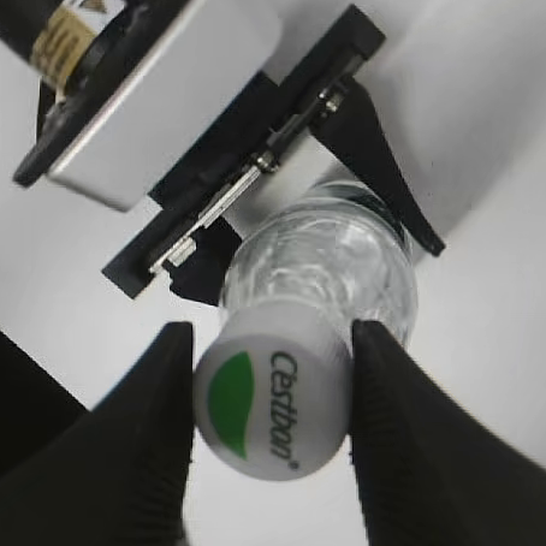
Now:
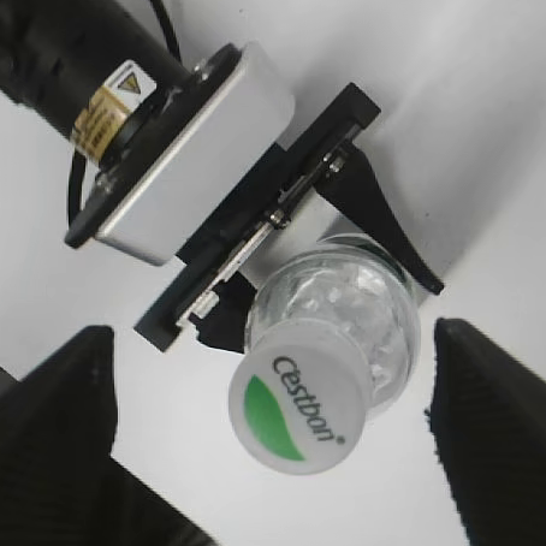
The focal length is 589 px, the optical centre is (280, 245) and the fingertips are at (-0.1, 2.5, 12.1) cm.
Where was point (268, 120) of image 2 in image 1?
[249, 44]
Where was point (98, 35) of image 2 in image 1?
out of view
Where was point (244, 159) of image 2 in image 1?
[224, 92]
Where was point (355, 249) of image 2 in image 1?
[349, 204]
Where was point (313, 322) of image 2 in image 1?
[295, 302]
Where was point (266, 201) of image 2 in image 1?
[253, 141]
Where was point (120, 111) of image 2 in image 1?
[84, 33]
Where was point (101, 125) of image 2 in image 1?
[63, 49]
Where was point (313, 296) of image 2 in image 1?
[298, 262]
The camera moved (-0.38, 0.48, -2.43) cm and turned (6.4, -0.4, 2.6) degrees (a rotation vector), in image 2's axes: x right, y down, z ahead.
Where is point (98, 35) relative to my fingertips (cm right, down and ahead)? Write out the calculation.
Match in image 1: out of view, so can't triangulate
Depth by eye ~ 22.4 cm
Right of the camera = (x - centre x) * depth / focal length = (98 - 280) * 22.4 / 589 = -6.9 cm
Down from the camera = (y - centre y) * depth / focal length = (35 - 245) * 22.4 / 589 = -8.0 cm
From the fingertips = (right, down, depth) - fingertips = (-6.9, -8.0, 22.4) - (-0.1, 2.5, 12.1) = (-6.8, -10.5, 10.3) cm
Between the fingers? no
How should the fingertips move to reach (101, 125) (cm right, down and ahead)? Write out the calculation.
Match in image 1: (63, 49)
Lens distortion: small
Without the rotation = (63, 49) rotated by (-6.4, 0.4, -2.6) degrees = (67, 130)
Shift in x = 67 - 101 = -34 px
Pixels from centre = 67 - 280 = -213 px
Depth = (focal length * move right - pixels from centre * move ahead) / shift = (589 * (-0.38) - (-213) * (-2.43)) / (-34) = (-223.82 - 517.59) / (-34) = -741.41 / (-34) = 21.8 cm
Right of the camera = (x - centre x) * depth / focal length = (101 - 280) * 21.8 / 589 = -6.6 cm
Down from the camera = (y - centre y) * depth / focal length = (125 - 245) * 21.8 / 589 = -4.4 cm
From the fingertips = (right, down, depth) - fingertips = (-6.6, -4.4, 21.8) - (-0.1, 2.5, 12.1) = (-6.5, -6.9, 9.7) cm
Between the fingers? no
